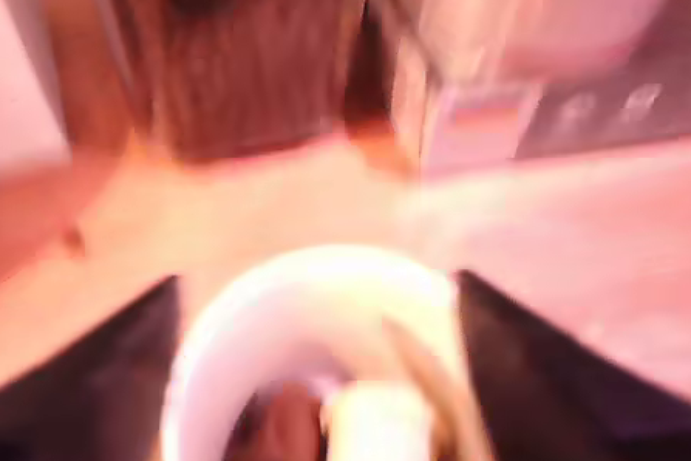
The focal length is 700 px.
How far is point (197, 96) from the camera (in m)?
0.256
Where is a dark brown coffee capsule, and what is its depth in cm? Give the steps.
Pixel: (275, 452)
Edges: (229, 443), (320, 443)
Size in the image = 320 - 229 = 91 px
Physical size ≈ 2.5 cm
Distance from the camera = focal length * physical size / size in the image = 700 * 2.5 / 91 = 19.2 cm
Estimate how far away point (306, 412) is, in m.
0.193
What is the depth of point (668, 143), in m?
0.296
